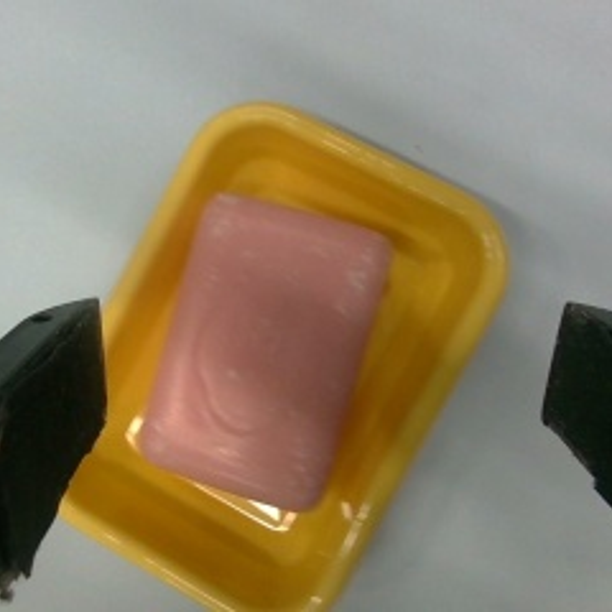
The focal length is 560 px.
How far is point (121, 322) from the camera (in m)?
0.15
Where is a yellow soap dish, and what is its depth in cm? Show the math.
Location: (248, 554)
Opposite edges: (156, 575), (383, 153)
Size in pixels = sqrt((383 - 156)**2 + (575 - 153)**2) = 479 px
True size ~ 12.8 cm
Distance = focal length * true size / size in pixels = 560 * 12.8 / 479 = 15.0 cm
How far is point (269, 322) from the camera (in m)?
0.14
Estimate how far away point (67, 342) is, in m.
0.08
